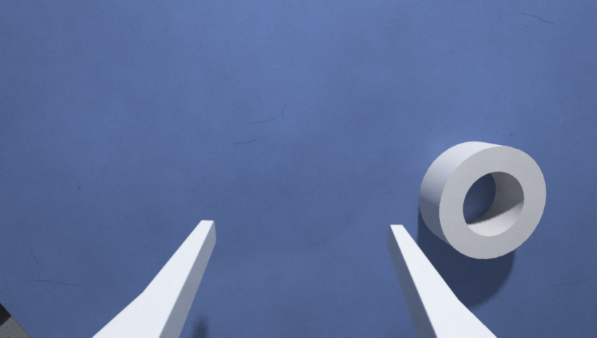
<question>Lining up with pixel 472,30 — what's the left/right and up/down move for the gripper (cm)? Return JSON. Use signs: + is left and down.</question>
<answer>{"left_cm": -8.1, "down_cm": -7.1}</answer>
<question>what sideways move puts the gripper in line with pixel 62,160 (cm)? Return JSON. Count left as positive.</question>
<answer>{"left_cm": 10.4}</answer>
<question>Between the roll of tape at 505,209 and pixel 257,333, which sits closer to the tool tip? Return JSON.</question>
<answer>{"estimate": "pixel 257,333"}</answer>
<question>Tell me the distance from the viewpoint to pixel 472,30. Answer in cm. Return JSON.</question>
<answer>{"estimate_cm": 16.3}</answer>
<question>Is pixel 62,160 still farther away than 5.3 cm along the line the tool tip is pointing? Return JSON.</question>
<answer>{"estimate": false}</answer>
